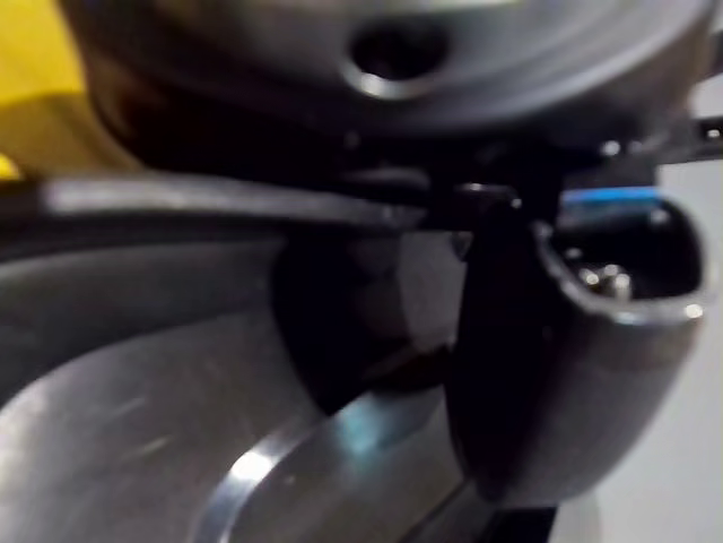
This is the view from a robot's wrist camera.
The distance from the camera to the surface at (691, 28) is 2.5 inches.
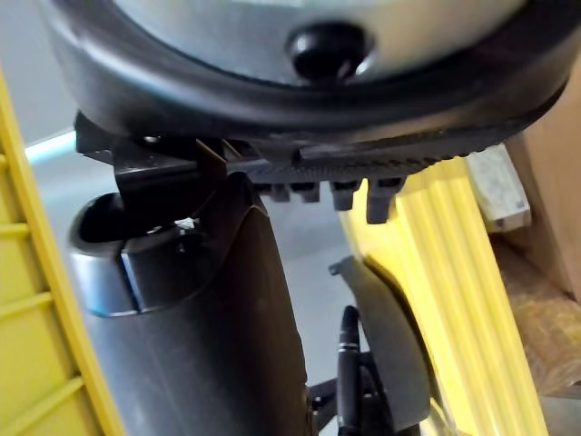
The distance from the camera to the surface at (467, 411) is 6.8 inches.
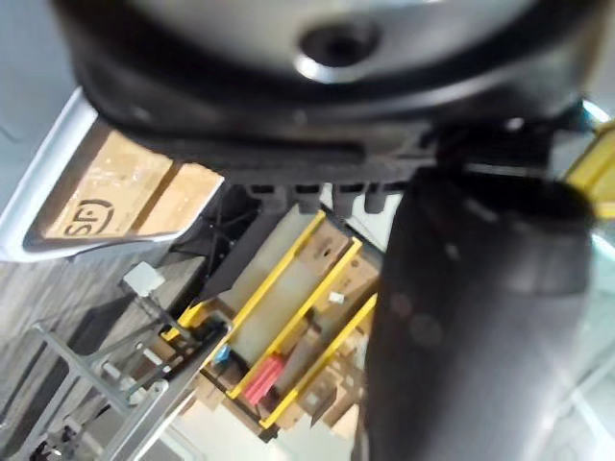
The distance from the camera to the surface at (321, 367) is 76.0 inches.
